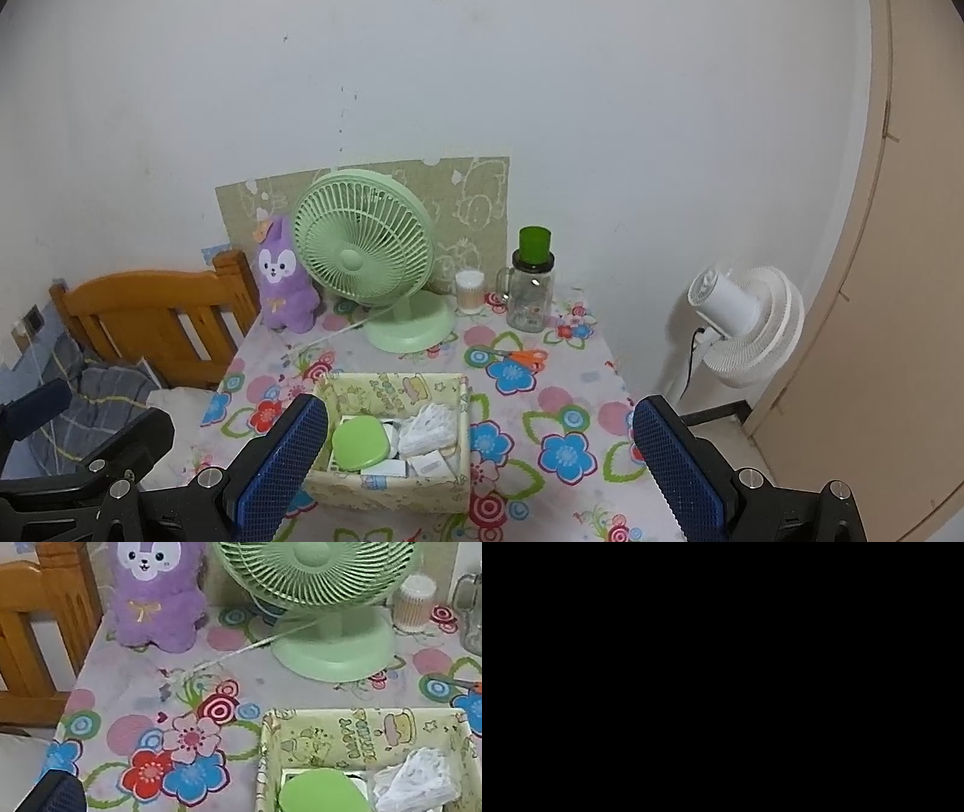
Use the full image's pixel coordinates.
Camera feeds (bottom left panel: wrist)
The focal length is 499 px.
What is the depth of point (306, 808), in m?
0.436
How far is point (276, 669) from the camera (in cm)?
65.4
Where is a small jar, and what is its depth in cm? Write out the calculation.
Pixel: (415, 603)
Edge pixels: (404, 632), (420, 574)
Apparent size = √((420 − 404)² + (632 − 574)²) = 60 px
Real size ≈ 8.9 cm
Depth = focal length × real size / apparent size = 499 × 8.9 / 60 = 74.0 cm
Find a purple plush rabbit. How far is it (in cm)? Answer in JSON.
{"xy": [152, 574], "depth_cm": 62.4}
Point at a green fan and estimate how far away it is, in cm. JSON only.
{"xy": [319, 553], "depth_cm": 47.4}
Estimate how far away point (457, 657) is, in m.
0.668
